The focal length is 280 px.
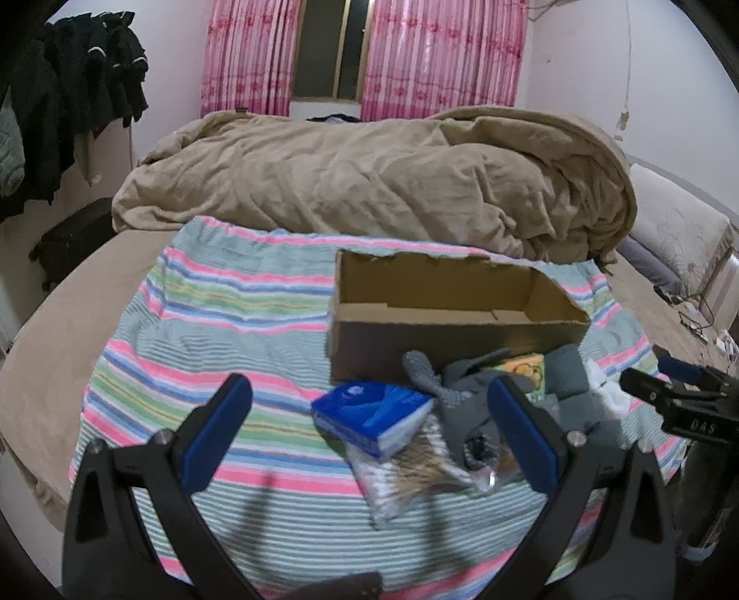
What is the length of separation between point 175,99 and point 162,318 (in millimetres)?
2630

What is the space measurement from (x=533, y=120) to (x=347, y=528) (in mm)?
673

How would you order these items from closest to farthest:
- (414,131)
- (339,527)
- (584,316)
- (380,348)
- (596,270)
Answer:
(339,527)
(380,348)
(584,316)
(596,270)
(414,131)

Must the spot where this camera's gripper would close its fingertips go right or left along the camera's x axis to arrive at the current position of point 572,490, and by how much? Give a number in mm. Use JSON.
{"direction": "right", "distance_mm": 50}

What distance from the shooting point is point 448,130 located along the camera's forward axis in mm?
568

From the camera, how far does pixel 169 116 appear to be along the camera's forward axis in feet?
5.246

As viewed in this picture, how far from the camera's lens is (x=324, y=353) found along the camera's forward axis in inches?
10.56

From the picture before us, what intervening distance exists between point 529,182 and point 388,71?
8.003 ft

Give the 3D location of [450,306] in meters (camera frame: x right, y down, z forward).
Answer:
(0.101, 0.009, 0.335)

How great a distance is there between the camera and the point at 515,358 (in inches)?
8.69

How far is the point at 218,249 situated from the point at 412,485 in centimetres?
36.8

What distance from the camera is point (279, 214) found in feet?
1.513

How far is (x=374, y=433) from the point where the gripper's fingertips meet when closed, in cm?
4.6

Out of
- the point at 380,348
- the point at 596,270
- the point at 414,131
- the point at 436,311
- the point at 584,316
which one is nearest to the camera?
the point at 380,348

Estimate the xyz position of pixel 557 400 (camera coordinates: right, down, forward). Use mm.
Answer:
(174, 93, 204)

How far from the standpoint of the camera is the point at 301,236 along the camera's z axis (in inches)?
16.75

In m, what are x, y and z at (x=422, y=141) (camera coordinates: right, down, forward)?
(0.130, -0.373, 0.588)

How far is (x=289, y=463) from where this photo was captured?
0.550ft

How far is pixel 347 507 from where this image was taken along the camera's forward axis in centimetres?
14.8

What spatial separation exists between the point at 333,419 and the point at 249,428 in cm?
6.8

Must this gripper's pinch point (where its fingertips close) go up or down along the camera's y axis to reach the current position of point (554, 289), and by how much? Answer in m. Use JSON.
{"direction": "up", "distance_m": 0.046}

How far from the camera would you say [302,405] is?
0.207 m

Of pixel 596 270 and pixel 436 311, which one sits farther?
pixel 596 270

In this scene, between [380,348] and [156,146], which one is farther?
[156,146]

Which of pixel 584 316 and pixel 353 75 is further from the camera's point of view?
pixel 353 75

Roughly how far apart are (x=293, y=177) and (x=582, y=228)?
68.6 cm

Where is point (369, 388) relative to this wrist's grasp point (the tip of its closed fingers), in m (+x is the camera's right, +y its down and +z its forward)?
(0.002, 0.032, 0.073)
